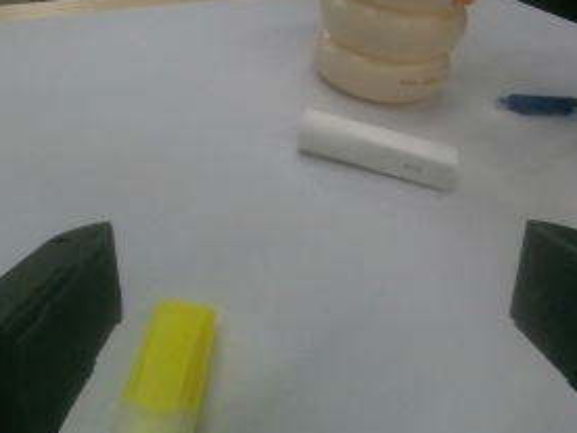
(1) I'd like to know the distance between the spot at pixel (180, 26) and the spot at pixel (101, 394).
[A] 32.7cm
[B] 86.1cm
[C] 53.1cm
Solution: [A]
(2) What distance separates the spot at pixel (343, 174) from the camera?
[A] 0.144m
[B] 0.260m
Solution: [B]
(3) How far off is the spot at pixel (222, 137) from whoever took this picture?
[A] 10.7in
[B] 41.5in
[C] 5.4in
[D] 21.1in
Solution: [A]
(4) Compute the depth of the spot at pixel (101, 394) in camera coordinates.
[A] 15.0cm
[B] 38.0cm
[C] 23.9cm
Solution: [A]
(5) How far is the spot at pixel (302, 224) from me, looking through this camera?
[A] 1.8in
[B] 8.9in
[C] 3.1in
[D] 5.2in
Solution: [B]
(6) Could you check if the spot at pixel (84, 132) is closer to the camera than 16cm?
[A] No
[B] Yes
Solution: [A]
